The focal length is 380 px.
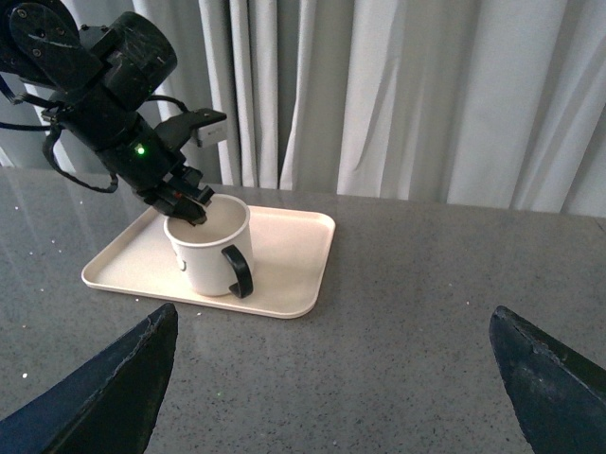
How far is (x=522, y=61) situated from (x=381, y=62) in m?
0.181

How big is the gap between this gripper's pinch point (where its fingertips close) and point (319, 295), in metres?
0.357

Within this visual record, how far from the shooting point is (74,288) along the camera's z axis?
1.523 feet

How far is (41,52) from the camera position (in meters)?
0.263

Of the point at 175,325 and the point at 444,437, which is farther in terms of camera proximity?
the point at 444,437

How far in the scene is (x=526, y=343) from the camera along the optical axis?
0.084 metres

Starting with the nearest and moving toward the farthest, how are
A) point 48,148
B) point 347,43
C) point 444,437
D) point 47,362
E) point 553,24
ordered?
1. point 444,437
2. point 48,148
3. point 47,362
4. point 553,24
5. point 347,43

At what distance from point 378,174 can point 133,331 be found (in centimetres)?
57.8

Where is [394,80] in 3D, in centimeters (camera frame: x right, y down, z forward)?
(12.6, -20.9, 51.9)

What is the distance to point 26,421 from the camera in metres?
0.060

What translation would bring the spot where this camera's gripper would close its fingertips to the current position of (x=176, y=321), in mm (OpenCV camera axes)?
(-42, 1, 0)

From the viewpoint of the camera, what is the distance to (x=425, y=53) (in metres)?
0.511

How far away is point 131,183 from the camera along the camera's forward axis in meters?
0.357

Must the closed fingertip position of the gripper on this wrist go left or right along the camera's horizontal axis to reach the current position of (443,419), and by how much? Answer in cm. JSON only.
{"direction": "right", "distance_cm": 11.2}

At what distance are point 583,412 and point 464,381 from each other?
0.317 meters

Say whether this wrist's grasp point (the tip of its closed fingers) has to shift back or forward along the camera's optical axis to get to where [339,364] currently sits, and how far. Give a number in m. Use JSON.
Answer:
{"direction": "forward", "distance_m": 0.268}

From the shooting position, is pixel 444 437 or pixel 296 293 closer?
pixel 444 437

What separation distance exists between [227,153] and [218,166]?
0.195 ft

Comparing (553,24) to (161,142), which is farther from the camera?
(553,24)

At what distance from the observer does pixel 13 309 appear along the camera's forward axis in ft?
1.425

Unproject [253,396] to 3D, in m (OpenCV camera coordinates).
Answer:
(-0.045, 0.150, 0.340)

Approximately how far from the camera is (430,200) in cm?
66.1

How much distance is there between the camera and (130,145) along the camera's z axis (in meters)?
0.334

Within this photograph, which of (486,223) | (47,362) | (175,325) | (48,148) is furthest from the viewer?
(486,223)

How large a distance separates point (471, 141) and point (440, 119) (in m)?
0.057

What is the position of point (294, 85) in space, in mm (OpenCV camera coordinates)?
(-13, -229, 589)

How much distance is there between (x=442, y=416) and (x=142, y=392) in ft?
1.027
